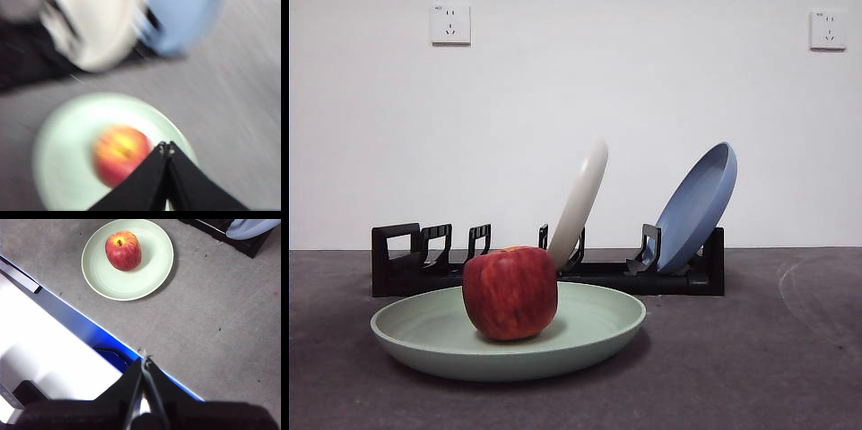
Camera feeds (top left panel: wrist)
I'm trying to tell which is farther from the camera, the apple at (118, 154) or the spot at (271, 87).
The spot at (271, 87), I'd say.

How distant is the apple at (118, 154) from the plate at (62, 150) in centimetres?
Estimated: 9 cm.

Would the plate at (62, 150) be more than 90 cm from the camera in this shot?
No

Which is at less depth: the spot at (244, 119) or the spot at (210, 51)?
That would be the spot at (244, 119).

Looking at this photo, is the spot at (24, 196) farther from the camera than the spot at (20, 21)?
No

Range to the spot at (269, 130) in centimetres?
Somewhere near 55 cm.

